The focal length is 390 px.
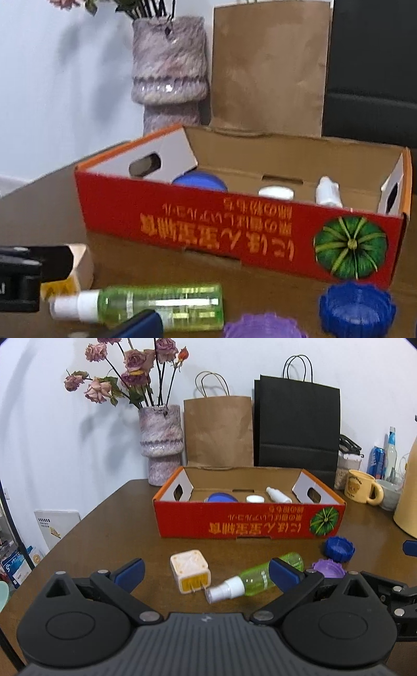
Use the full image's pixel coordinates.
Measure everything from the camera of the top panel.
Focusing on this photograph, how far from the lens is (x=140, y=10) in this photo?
0.627m

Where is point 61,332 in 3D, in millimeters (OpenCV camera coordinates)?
(-116, 116, 261)

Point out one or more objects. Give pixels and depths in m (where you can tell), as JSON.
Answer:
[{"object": "blue ridged cap", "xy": [356, 312]}, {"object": "red cardboard box", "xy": [238, 231], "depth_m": 0.327}, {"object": "green spray bottle", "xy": [157, 305]}]

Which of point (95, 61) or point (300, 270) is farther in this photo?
point (95, 61)

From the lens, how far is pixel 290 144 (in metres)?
0.518

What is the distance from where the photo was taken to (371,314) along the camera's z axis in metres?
0.241

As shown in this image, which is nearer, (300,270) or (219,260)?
(300,270)

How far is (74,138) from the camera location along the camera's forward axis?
37.04 inches

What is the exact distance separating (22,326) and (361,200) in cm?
40.8

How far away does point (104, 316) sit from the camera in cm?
25.1

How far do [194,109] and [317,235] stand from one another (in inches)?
16.95

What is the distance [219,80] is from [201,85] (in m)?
0.034

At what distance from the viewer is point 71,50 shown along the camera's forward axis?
0.872 meters

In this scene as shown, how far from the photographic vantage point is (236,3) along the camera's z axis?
2.153ft

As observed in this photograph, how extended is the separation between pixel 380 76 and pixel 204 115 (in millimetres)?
344

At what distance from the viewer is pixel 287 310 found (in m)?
0.273

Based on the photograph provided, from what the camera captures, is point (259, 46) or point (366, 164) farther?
point (259, 46)

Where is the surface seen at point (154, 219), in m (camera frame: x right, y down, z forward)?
(-0.052, 0.047, 0.367)
